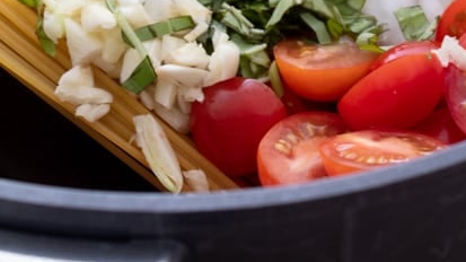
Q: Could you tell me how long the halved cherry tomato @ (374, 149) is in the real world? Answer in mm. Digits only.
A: 32
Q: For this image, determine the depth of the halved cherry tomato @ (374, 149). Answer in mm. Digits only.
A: 456
